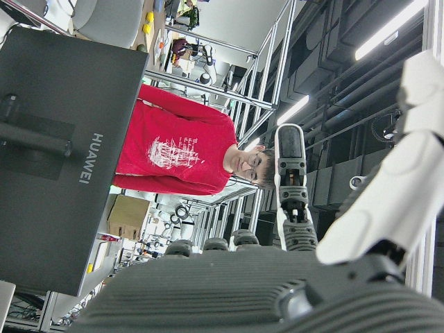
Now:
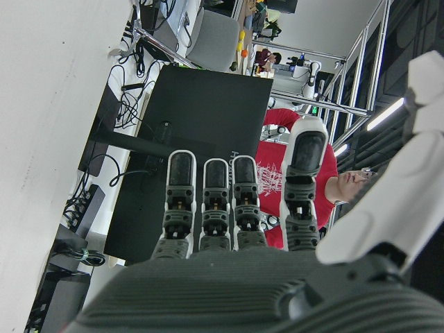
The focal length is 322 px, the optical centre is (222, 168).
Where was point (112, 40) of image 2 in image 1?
out of view
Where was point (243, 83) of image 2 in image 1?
[112, 55]
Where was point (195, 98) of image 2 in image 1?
[53, 69]
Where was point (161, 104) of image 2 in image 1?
[10, 73]
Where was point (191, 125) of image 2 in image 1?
[45, 100]
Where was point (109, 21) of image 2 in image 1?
out of view
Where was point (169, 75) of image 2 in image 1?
[20, 39]
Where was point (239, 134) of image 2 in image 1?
[103, 114]
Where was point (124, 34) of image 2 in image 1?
out of view
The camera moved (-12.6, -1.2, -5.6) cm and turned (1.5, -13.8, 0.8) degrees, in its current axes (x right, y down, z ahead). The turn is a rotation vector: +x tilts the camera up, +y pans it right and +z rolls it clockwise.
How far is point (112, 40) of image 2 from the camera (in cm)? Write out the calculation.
In image 1: out of view, so can't triangulate
Estimated depth ≈ 67.7 cm
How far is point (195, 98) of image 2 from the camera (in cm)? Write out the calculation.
In image 1: (53, 69)
Lens distortion: small
Corrected for the turn = (53, 69) rotated by (-1.5, 13.8, -0.8) degrees = (142, 88)
Disparity in x = 142 - 195 = -53 px
Pixels from centre = 142 - 222 = -80 px
Depth = (focal length * move right - pixels from centre * move ahead) / disparity = (322 * (-12.6) - (-80) * (-5.6)) / (-53) = (-4057.2 - 448) / (-53) = -4505.2 / (-53) = 85.0 cm
